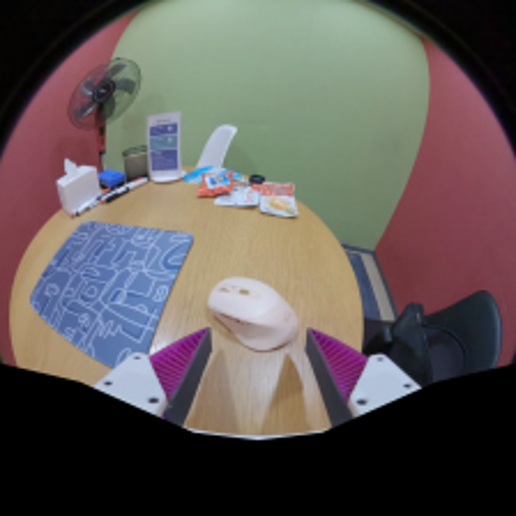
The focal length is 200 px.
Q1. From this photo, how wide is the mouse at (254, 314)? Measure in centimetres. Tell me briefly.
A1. Approximately 6.5 cm.

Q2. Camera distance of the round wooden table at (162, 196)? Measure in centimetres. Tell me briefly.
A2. Estimated at 43.4 cm.

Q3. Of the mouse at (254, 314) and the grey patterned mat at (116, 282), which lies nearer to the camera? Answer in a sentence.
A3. The mouse is the nearer one.

